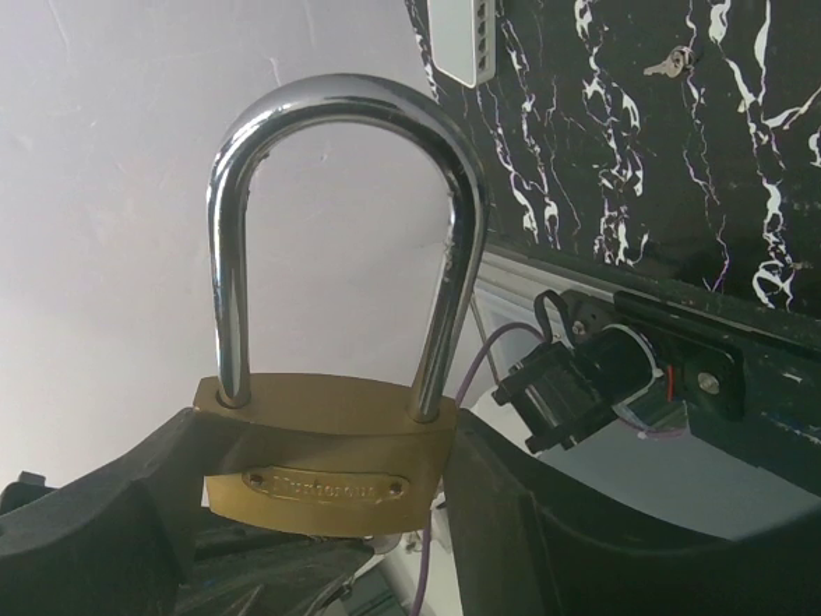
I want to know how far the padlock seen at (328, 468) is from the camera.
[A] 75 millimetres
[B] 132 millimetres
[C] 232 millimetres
B
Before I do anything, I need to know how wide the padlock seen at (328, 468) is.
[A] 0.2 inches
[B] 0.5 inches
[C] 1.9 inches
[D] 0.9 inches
C
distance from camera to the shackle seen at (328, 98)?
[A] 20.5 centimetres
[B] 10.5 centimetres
B
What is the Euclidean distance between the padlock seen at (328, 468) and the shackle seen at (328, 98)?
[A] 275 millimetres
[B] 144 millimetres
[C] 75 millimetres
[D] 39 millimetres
C
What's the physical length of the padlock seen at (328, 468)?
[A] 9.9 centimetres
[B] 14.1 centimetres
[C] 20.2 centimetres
A
